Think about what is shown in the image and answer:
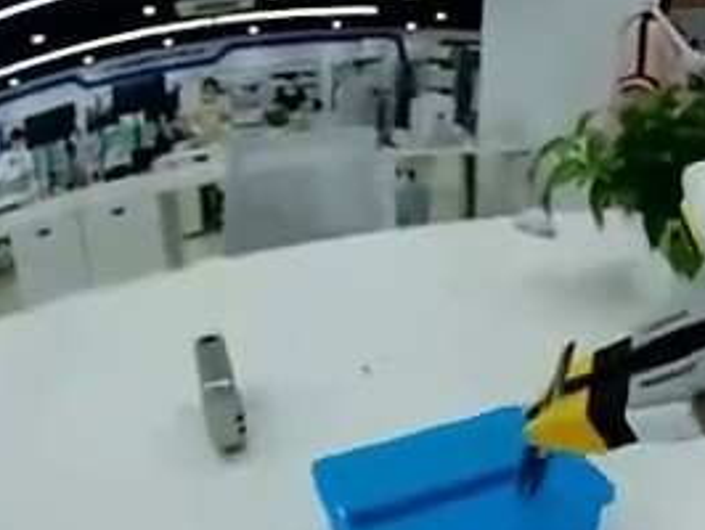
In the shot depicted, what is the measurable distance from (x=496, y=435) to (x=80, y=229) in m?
2.437

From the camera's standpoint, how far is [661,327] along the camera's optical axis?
0.792ft

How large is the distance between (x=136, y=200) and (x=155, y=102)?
2818 millimetres

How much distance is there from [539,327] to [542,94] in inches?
112.33

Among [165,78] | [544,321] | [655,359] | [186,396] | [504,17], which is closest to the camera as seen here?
[655,359]

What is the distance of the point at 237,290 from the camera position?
3.021 ft

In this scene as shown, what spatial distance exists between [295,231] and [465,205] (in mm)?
2233

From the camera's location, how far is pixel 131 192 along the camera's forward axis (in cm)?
248.1

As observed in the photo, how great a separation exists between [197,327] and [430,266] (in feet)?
1.301

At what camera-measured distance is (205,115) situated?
4980 mm

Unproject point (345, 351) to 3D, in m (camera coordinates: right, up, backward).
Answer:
(-0.008, -0.100, -0.655)

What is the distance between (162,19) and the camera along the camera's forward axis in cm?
471.9

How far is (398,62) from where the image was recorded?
5178mm

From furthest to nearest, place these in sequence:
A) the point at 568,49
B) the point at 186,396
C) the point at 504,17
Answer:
the point at 504,17, the point at 568,49, the point at 186,396

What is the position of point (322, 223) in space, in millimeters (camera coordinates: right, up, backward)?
(-94, 124, -1684)

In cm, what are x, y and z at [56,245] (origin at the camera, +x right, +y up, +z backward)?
(-138.9, 16.0, -235.6)

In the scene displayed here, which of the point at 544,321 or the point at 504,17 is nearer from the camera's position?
the point at 544,321

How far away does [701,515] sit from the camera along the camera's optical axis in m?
0.319

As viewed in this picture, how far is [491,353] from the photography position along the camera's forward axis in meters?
0.607

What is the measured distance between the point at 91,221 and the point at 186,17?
3.197 meters

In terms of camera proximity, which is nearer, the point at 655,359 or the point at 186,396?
the point at 655,359

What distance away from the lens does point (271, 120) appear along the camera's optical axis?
510.3cm

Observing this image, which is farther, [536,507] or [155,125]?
[155,125]
